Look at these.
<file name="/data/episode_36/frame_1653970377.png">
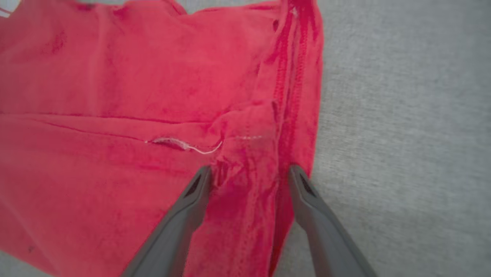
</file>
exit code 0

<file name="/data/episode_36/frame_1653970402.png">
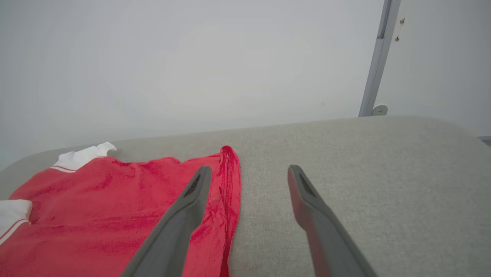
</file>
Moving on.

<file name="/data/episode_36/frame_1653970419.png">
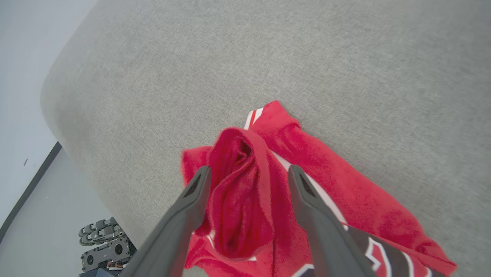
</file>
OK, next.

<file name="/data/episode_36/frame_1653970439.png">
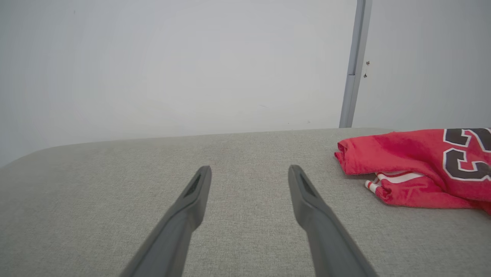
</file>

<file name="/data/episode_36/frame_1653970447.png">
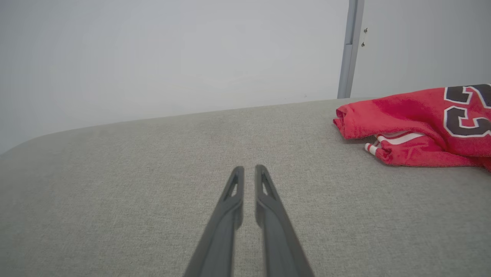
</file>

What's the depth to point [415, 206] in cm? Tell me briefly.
19 cm or so.
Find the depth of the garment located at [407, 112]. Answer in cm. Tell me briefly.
That's 27 cm.
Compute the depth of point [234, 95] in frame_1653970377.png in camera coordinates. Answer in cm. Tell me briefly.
About 12 cm.
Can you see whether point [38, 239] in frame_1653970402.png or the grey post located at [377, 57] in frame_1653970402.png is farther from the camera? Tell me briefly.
The grey post located at [377, 57] in frame_1653970402.png is deeper.
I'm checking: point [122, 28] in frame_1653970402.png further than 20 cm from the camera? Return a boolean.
true
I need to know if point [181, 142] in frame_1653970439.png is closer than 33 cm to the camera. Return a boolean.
false
